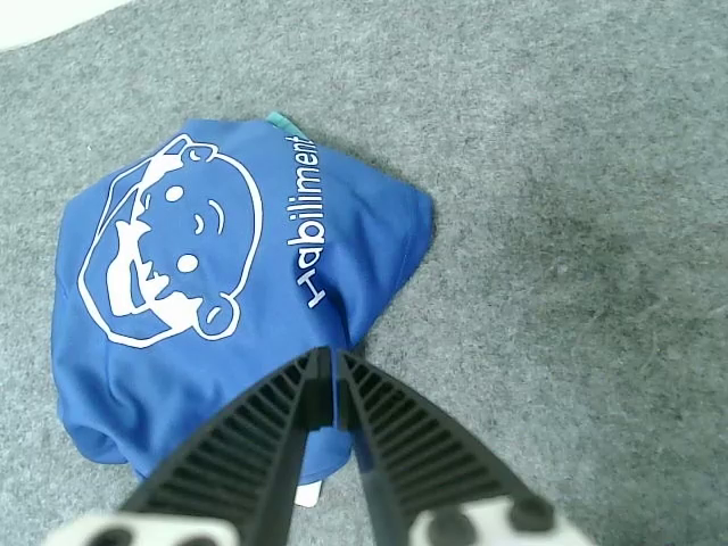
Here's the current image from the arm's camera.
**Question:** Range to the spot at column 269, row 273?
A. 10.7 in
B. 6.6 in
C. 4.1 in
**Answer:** A.

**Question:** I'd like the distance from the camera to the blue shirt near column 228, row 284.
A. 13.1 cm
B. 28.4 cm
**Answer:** B.

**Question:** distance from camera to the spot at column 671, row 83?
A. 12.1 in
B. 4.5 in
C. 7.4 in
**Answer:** A.

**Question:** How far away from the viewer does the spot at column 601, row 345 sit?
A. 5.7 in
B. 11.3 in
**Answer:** B.

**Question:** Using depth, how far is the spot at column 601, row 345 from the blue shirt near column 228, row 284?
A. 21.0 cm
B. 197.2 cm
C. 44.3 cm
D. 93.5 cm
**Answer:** A.

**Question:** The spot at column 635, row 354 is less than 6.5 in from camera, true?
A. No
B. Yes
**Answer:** A.

